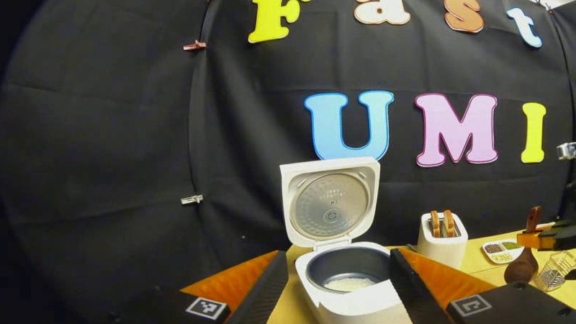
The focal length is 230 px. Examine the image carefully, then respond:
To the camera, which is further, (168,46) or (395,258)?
(168,46)

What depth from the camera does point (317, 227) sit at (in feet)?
1.859

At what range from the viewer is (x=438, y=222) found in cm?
51.6

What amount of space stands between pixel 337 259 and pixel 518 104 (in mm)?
979

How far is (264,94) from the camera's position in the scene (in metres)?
0.869

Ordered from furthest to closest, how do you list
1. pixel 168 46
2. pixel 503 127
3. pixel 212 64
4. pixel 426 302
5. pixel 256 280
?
1. pixel 212 64
2. pixel 168 46
3. pixel 503 127
4. pixel 256 280
5. pixel 426 302

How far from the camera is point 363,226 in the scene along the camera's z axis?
1.924 ft

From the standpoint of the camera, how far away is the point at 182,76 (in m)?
0.870

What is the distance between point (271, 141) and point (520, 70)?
45.42 inches

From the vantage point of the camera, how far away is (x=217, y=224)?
1002 millimetres

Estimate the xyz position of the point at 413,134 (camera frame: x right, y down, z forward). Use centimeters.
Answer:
(45.1, -11.1, 73.7)

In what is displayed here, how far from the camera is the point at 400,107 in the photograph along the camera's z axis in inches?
28.99

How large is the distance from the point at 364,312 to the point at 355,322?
25 mm

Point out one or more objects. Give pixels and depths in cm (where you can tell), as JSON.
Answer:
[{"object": "rice cooker", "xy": [351, 307], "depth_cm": 28.3}, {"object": "wire chopstick holder", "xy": [554, 270]}]

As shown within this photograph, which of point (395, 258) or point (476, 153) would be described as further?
point (476, 153)

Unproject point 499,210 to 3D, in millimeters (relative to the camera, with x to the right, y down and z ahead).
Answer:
(875, 264, 651)

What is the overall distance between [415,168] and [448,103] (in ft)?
1.017

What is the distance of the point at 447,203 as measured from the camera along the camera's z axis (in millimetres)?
721
